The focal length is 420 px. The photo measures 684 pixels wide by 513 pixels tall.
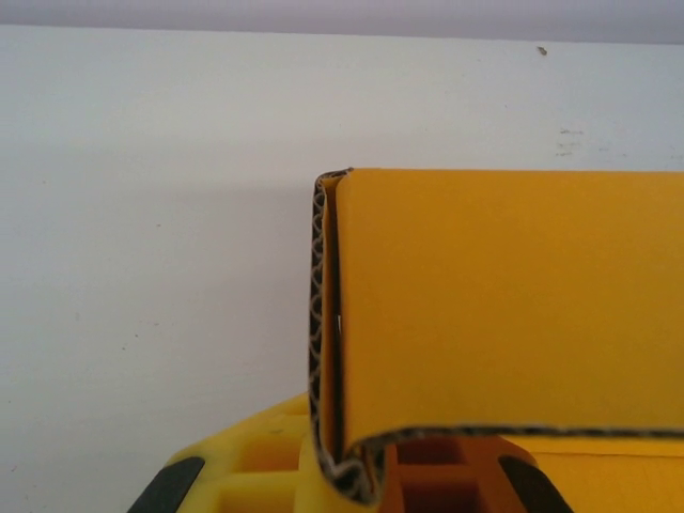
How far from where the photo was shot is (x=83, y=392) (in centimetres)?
20.1

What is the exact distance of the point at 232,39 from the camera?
364 millimetres

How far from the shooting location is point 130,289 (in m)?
0.23

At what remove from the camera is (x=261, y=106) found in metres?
0.32

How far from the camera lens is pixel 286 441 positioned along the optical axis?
0.230 feet

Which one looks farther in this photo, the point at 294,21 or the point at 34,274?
the point at 294,21

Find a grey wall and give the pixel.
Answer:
(322, 12)

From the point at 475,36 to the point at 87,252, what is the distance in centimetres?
39.1

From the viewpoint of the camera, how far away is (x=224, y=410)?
204 millimetres

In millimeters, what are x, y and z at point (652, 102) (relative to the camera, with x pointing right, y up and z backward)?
(296, 145, -391)

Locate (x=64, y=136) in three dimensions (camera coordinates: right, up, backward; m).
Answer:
(-0.189, 0.083, -0.286)

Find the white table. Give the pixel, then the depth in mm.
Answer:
(151,214), 260 mm

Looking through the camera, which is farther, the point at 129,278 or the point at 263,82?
the point at 263,82

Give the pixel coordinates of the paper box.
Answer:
(502,300)

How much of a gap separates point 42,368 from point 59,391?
0.053 ft

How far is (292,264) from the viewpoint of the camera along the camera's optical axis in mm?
252

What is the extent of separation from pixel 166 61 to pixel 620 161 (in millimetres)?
380

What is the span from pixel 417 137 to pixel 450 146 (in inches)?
1.05

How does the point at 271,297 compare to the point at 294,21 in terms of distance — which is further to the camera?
the point at 294,21

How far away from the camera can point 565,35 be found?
0.42m
